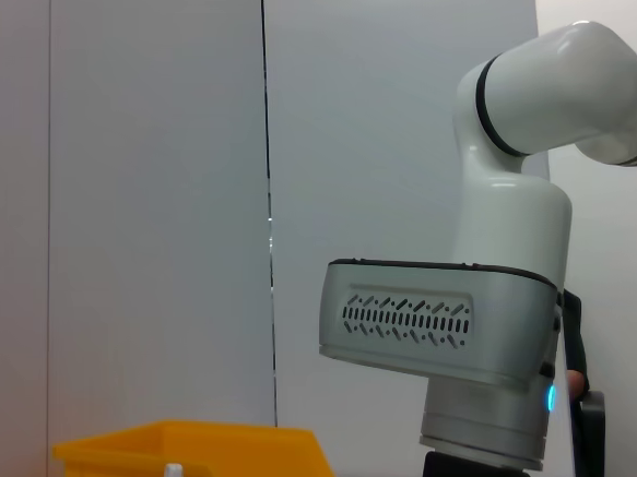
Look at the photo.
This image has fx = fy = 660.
Give me the range from the camera to point (613, 297). Use inches. Format: JSON
=> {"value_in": 93.9}
closer one? point (271, 82) / point (0, 121)
Format: JSON
=> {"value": "point (0, 121)"}
Point (60, 218) — depth (inches)? Format: JSON
=> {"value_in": 26.3}
How far away does point (623, 272) sit from the point where this was shot (inches)? Format: JSON
=> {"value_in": 93.6}
Does point (150, 37) lie farther from the camera than point (189, 463)? Format: JSON
=> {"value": true}
Say how far point (613, 297) is from point (189, 463). Use inches. Format: JSON
=> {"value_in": 86.6}
